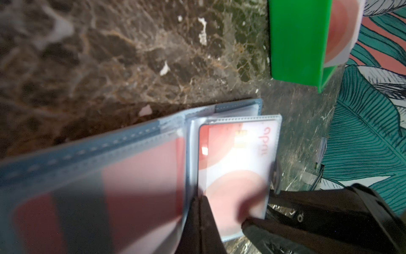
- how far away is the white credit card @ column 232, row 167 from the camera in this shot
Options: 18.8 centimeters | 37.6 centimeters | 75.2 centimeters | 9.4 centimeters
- 9.4 centimeters
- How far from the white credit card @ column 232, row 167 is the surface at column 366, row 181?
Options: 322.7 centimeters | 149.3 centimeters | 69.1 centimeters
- 69.1 centimeters
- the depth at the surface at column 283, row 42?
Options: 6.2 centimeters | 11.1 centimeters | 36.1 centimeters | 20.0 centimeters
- 11.1 centimeters
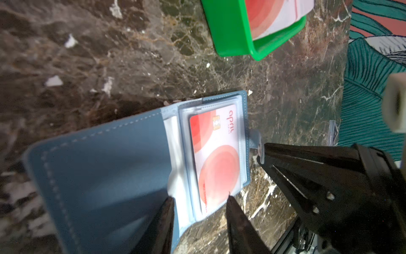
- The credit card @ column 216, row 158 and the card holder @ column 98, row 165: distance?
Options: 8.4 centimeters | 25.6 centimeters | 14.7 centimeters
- 8.4 centimeters
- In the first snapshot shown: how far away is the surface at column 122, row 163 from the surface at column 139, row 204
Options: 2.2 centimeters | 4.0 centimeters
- 2.2 centimeters
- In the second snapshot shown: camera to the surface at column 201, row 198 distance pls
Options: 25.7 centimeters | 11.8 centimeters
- 11.8 centimeters
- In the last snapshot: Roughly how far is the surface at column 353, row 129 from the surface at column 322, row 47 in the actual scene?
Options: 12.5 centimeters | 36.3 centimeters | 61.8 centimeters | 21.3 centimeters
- 36.3 centimeters
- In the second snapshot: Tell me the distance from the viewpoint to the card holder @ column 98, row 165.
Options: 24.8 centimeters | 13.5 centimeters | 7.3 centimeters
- 7.3 centimeters
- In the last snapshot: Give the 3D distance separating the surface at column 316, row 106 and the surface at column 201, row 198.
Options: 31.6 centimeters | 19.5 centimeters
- 31.6 centimeters
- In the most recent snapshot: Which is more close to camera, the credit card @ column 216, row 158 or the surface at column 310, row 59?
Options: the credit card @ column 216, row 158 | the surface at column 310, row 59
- the credit card @ column 216, row 158
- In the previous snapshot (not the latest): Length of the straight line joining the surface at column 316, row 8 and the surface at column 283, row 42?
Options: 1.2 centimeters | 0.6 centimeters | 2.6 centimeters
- 2.6 centimeters
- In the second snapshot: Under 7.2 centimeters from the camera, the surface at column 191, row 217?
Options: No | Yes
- No
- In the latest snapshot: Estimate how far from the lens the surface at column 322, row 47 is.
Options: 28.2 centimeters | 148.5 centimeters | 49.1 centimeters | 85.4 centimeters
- 28.2 centimeters
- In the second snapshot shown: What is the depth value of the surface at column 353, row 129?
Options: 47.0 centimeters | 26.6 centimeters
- 47.0 centimeters
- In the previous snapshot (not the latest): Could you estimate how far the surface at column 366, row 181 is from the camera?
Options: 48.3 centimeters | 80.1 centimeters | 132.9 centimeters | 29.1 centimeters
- 48.3 centimeters
